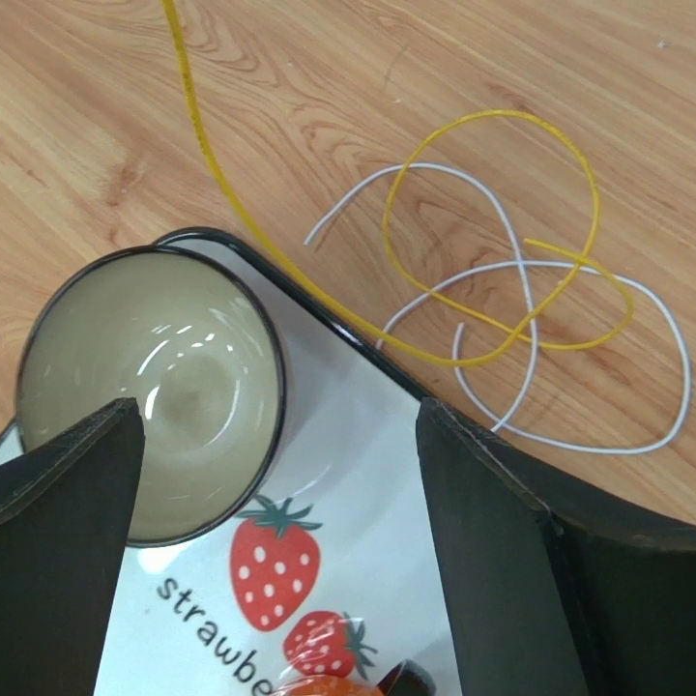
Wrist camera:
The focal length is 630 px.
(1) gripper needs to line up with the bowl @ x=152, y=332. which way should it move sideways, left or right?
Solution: Left.
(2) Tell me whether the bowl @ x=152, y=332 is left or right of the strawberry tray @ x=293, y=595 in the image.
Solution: Left.
